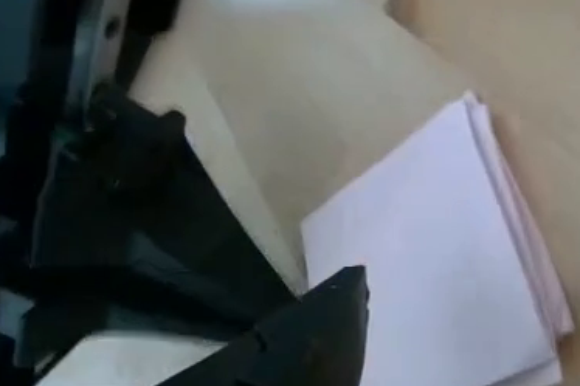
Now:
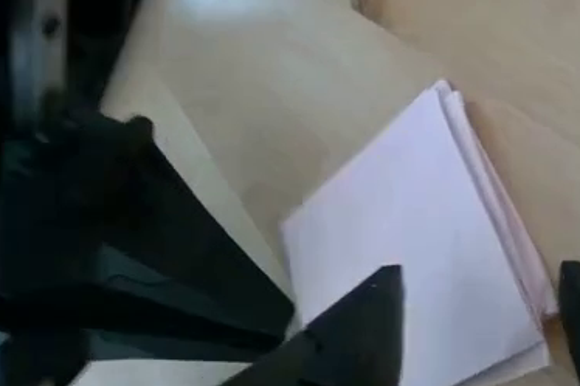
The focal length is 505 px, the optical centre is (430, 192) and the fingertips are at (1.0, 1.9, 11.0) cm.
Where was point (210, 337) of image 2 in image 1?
[221, 323]
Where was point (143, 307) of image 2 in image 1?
[159, 296]
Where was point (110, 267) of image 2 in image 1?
[137, 252]
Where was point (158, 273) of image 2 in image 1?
[178, 262]
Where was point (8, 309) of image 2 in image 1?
[38, 280]
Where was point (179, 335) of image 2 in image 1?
[193, 319]
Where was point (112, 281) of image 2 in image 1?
[137, 265]
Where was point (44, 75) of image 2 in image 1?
[99, 68]
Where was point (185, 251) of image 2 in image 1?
[202, 246]
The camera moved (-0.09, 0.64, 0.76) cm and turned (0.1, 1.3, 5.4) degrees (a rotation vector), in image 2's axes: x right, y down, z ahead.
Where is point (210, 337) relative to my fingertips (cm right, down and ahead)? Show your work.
Same point in image 1: (221, 323)
Lens distortion: small, but the parallax is too slight for a reliable depth
Estimated depth ~ 13.9 cm
Right of the camera = (x - centre x) * depth / focal length = (210 - 430) * 13.9 / 505 = -6.1 cm
Down from the camera = (y - centre y) * depth / focal length = (337 - 192) * 13.9 / 505 = 4.0 cm
From the fingertips = (right, down, depth) - fingertips = (-6.1, 4.0, 13.9) - (1.0, 1.9, 11.0) = (-7.1, 2.1, 2.9) cm
Is that point where the fingertips would close? no
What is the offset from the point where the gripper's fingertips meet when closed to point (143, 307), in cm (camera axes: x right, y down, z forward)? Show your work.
Same point in image 1: (159, 296)
Lens distortion: small
With the camera's turn undone = (159, 296) rotated by (-0.1, -1.3, -5.4) degrees = (155, 324)
Disparity in y = 324 - 307 = 17 px
Pixels from centre = 324 - 192 = 132 px
Depth = (focal length * move down - pixels from centre * move ahead) / disparity = (505 * 0.64 - 132 * 0.76) / 17 = (323.2 - 100.32) / 17 = 222.88 / 17 = 13.1 cm
Right of the camera = (x - centre x) * depth / focal length = (143 - 430) * 13.1 / 505 = -7.4 cm
Down from the camera = (y - centre y) * depth / focal length = (307 - 192) * 13.1 / 505 = 3.0 cm
From the fingertips = (right, down, depth) - fingertips = (-7.4, 3.0, 13.1) - (1.0, 1.9, 11.0) = (-8.4, 1.1, 2.1) cm
Is that point where the fingertips would close? no
